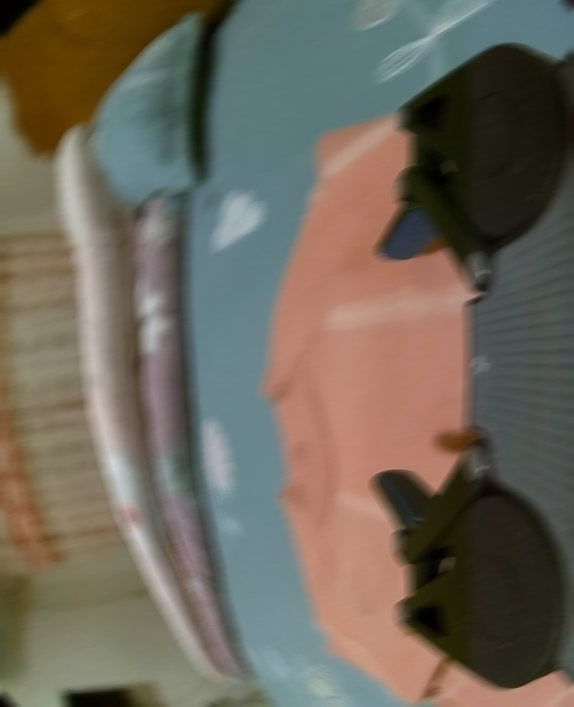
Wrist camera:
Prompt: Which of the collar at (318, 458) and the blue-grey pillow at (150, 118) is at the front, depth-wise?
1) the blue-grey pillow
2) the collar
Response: 2) the collar

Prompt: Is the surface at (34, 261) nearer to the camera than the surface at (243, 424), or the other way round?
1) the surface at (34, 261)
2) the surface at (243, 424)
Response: 2) the surface at (243, 424)

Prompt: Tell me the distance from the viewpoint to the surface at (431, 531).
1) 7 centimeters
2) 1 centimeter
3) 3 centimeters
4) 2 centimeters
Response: 1) 7 centimeters

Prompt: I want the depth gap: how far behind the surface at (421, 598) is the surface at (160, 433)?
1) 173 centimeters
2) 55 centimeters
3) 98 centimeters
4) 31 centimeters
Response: 2) 55 centimeters

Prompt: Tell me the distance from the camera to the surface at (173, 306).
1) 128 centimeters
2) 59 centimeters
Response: 2) 59 centimeters

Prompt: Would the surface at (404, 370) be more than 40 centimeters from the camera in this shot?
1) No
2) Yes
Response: 1) No

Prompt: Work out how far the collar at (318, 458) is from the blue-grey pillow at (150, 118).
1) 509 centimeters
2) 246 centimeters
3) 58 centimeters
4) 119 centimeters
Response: 3) 58 centimeters

